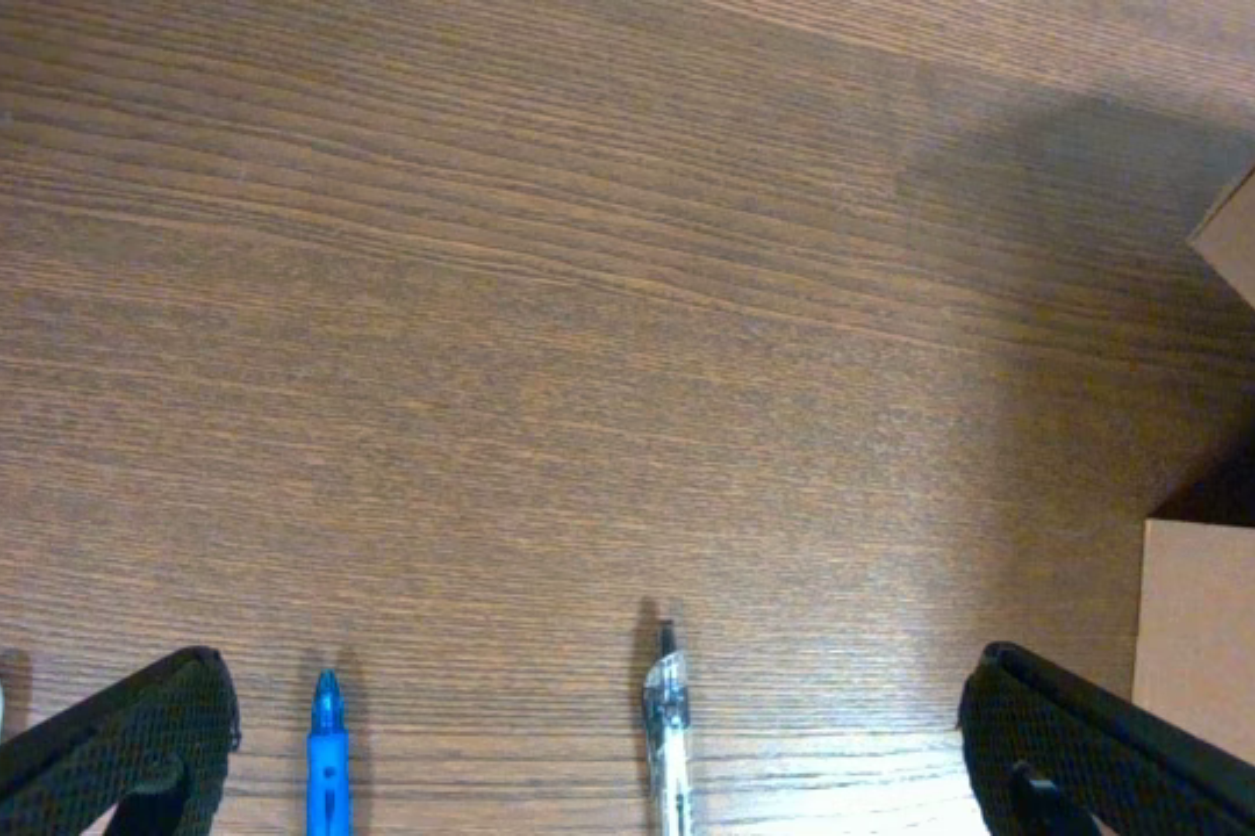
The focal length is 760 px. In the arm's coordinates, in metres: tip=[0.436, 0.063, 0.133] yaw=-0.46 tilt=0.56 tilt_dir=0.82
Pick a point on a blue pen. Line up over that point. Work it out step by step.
Blue pen: at (326, 721)
Spot straight below the gripper: (525, 560)
Gap right in the picture ≈ -0.057 m
Gap up in the picture ≈ -0.044 m
Picture right, in the arm's axes = (cos(yaw), sin(yaw)) = (cos(-0.46), sin(-0.46)) = (0.896, -0.444)
Picture up, in the arm's axes = (-sin(yaw), cos(yaw)) = (0.444, 0.896)
Move = gap right × picture right + gap up × picture up = -0.057 × (0.896, -0.444) + (-0.044) × (0.444, 0.896) = (-0.071, -0.014) m
Target = tip + move = (0.436, 0.063) + (-0.071, -0.014) = (0.365, 0.049) m
Distance to move = √((-0.071)² + (-0.014)²) = 0.072 m
Already lined up (within 0.02 m)? 0.072 ≥ 0.02, so no
